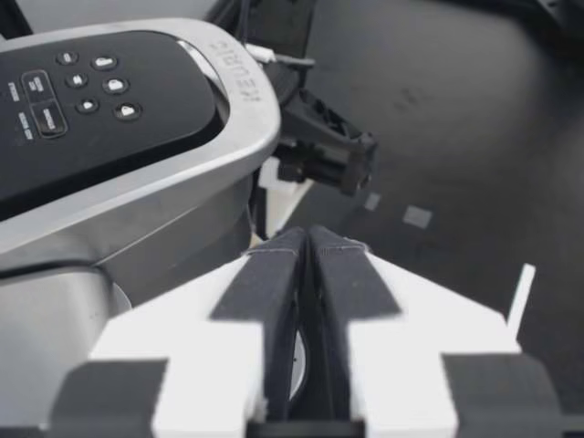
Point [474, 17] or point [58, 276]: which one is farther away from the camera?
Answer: point [474, 17]
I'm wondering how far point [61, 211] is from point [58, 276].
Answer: 1.0in
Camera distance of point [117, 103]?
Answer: 9.1in
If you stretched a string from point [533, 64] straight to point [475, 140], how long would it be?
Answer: 4.7in
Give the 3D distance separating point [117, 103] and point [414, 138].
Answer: 15.5in
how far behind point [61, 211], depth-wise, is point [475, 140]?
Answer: 14.4in
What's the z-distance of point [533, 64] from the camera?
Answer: 24.2in
